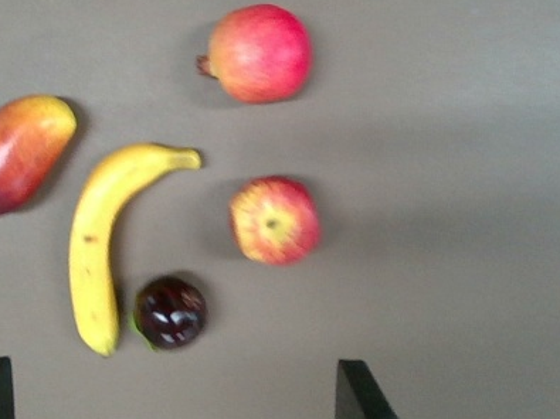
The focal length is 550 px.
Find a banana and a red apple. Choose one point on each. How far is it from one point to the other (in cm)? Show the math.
Banana: at (133, 166), depth: about 44.7 cm
Red apple: at (275, 222), depth: about 41.1 cm
Offset across the image: about 11.9 cm
Depth offset = 44.7 - 41.1 = 3.6 cm
Total distance = sqrt(offset across the image^2 + depth offset^2) = sqrt(11.9^2 + 3.6^2) = 12.4 cm
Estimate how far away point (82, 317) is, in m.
0.458
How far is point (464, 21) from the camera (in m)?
0.452
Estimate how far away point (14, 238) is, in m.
0.488
